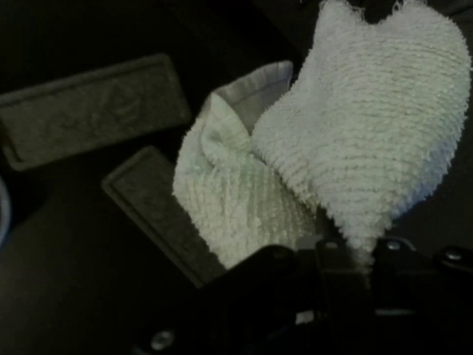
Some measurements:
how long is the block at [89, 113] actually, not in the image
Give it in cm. It measures roughly 12.9 centimeters.
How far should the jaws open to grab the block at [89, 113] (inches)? 2.1 inches
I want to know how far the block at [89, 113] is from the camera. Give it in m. I'd estimate 0.268 meters.
